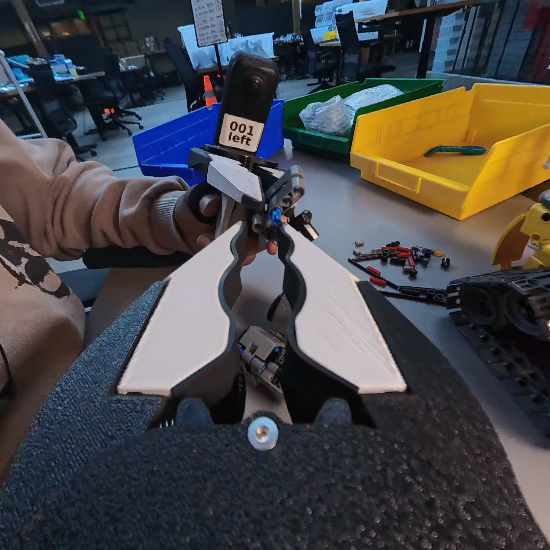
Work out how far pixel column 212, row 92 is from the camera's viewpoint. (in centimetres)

238.2 centimetres

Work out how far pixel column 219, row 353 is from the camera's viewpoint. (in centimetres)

7.2 centimetres

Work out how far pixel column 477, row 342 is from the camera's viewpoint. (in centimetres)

23.5 centimetres

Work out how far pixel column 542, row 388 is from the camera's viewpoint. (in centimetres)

20.2 centimetres

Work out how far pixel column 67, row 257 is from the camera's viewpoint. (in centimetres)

37.0 centimetres

